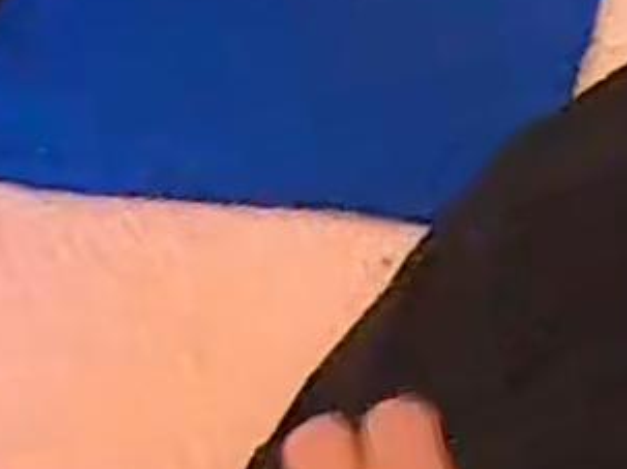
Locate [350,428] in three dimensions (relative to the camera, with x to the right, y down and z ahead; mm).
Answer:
(11, 60, 431)

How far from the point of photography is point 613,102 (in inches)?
25.87

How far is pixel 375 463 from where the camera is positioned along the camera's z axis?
0.418 m

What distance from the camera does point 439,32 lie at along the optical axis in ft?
2.317

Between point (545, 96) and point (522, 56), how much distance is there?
0.094 ft

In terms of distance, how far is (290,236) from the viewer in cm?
60.8

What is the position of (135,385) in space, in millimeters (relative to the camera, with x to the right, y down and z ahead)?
(-73, 62, 573)

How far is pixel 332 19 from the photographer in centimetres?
72.4

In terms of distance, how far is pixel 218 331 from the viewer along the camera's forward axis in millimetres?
586

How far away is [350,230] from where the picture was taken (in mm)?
606

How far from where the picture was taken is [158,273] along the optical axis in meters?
0.603

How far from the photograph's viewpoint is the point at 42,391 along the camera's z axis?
1.880 feet

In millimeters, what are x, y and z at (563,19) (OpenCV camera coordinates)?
(121, -104, 693)

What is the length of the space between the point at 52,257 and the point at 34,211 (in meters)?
0.028
